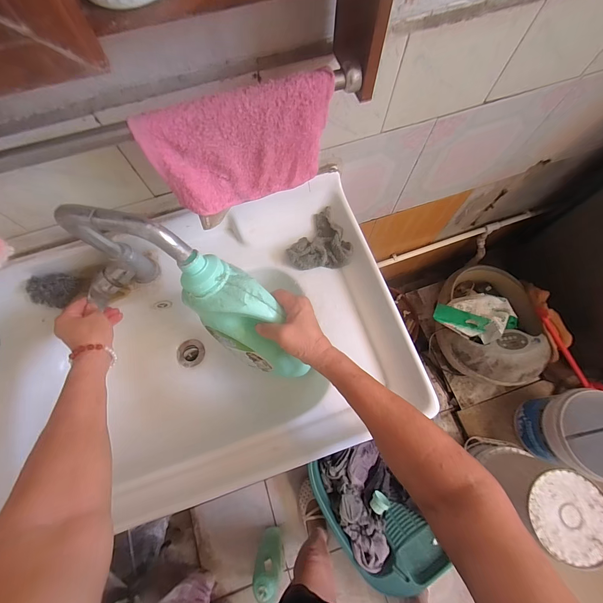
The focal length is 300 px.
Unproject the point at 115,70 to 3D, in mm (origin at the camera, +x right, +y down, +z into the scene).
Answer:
(-211, -263, 335)

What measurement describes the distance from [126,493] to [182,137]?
0.60 metres

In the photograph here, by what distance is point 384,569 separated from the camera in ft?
3.13

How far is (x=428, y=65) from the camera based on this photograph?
430 mm

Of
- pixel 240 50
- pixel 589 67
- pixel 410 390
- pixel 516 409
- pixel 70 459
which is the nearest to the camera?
pixel 70 459

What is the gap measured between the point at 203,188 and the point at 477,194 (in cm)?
87.6

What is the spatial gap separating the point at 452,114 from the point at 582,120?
45.7cm

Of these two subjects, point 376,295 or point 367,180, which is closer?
point 376,295

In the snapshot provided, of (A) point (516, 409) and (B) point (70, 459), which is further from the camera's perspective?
(A) point (516, 409)

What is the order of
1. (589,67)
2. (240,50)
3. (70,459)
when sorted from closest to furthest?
(70,459) → (240,50) → (589,67)

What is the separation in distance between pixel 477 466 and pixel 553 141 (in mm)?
883

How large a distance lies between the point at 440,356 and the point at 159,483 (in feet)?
3.75

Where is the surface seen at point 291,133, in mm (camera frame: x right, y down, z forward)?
(-12, -201, 355)

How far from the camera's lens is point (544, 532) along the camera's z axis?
775mm

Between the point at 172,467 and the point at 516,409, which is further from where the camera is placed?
the point at 516,409

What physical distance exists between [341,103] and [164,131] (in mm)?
266

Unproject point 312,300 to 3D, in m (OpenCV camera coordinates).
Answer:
(0.021, -0.003, 0.544)

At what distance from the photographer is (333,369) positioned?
14.15 inches

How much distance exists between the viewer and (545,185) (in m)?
1.02

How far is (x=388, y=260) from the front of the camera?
1.14 meters

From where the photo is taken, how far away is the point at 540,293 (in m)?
1.13

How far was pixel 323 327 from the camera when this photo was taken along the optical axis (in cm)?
53.2

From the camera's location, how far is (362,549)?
38.23 inches
